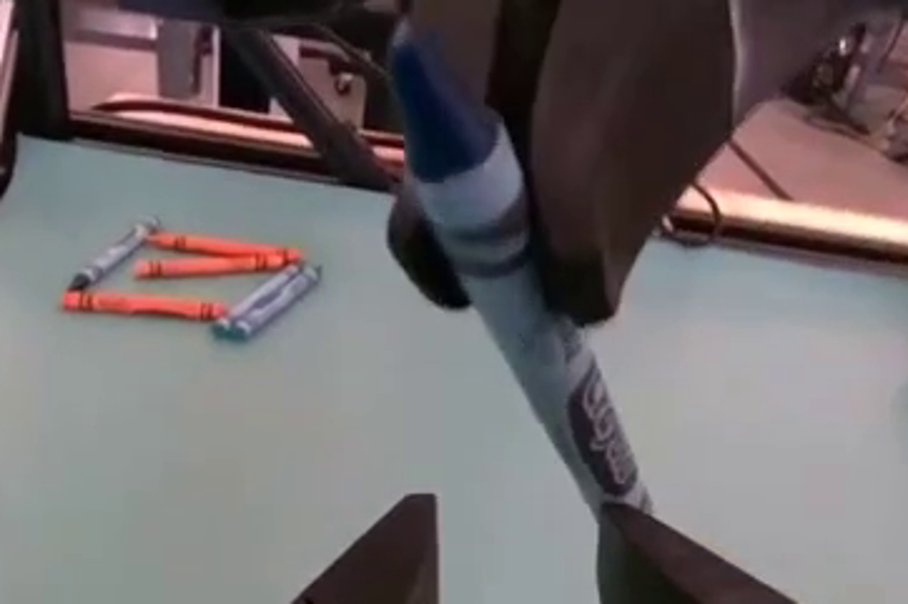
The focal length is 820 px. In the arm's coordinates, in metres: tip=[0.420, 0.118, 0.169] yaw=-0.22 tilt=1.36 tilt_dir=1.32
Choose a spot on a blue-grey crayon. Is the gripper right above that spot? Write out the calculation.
Blue-grey crayon: pixel (462, 169)
Where the gripper would land: (532, 534)
Offset right in the image ≈ -0.018 m
Offset up in the image ≈ -0.013 m (as if seen from straight overhead; perspective puts the point's pixel above the landing spot)
Image right, in the arm's axes = (cos(yaw), sin(yaw)) = (cos(-0.22), sin(-0.22)) = (0.976, -0.218)
Image up, in the arm's axes = (-sin(yaw), cos(yaw)) = (0.218, 0.976)
Move = offset right × image right + offset up × image up = -0.018 × (0.976, -0.218) + (-0.013) × (0.218, 0.976) = (-0.020, -0.009) m
New position = tip + move = (0.420, 0.118) + (-0.020, -0.009) = (0.400, 0.109) m
Distance to move = √((-0.020)² + (-0.009)²) = 0.022 m
Lined up (within 0.02 m)? 0.022 ≥ 0.02, so no
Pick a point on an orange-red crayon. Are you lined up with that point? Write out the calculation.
Orange-red crayon: pixel (196, 309)
Where the gripper would land: (532, 534)
Offset right in the image ≈ -0.128 m
Offset up in the image ≈ 0.307 m
Image right, in the arm's axes = (cos(yaw), sin(yaw)) = (cos(-0.22), sin(-0.22)) = (0.976, -0.218)
Image up, in the arm's axes = (-sin(yaw), cos(yaw)) = (0.218, 0.976)
Move = offset right × image right + offset up × image up = -0.128 × (0.976, -0.218) + 0.307 × (0.218, 0.976) = (-0.058, 0.328) m
New position = tip + move = (0.420, 0.118) + (-0.058, 0.328) = (0.362, 0.446) m
Distance to move = √((-0.058)² + 0.328²) = 0.333 m
Lined up (within 0.02 m)? 0.333 ≥ 0.02, so no
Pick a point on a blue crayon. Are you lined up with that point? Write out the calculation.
Blue crayon: pixel (247, 322)
Where the gripper would land: (532, 534)
Offset right in the image ≈ -0.100 m
Offset up in the image ≈ 0.302 m
Image right, in the arm's axes = (cos(yaw), sin(yaw)) = (cos(-0.22), sin(-0.22)) = (0.976, -0.218)
Image up, in the arm's axes = (-sin(yaw), cos(yaw)) = (0.218, 0.976)
Move = offset right × image right + offset up × image up = -0.100 × (0.976, -0.218) + 0.302 × (0.218, 0.976) = (-0.032, 0.317) m
New position = tip + move = (0.420, 0.118) + (-0.032, 0.317) = (0.388, 0.435) m
Distance to move = √((-0.032)² + 0.317²) = 0.319 m
Lined up (within 0.02 m)? 0.319 ≥ 0.02, so no
